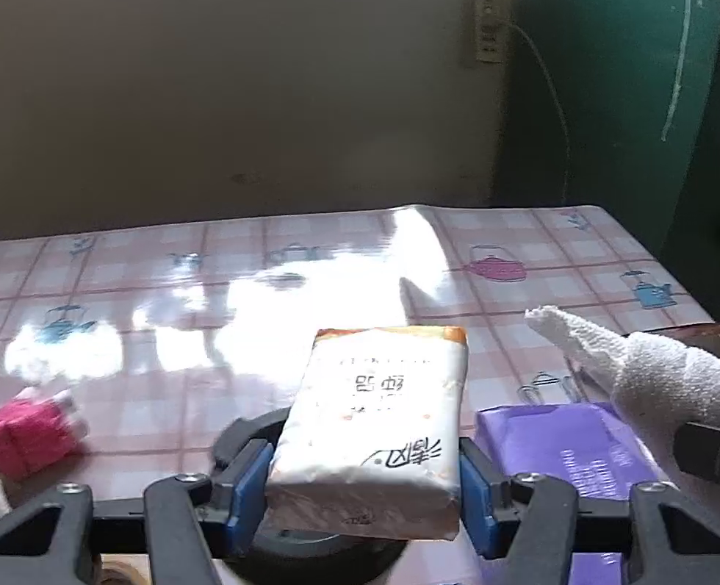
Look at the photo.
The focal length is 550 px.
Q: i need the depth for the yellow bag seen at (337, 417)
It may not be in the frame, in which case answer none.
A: none
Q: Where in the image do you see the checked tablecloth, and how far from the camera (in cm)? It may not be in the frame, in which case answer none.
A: (143, 297), 49.7 centimeters
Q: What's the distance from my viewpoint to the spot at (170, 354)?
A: 43.5 centimeters
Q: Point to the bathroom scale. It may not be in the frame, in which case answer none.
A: none
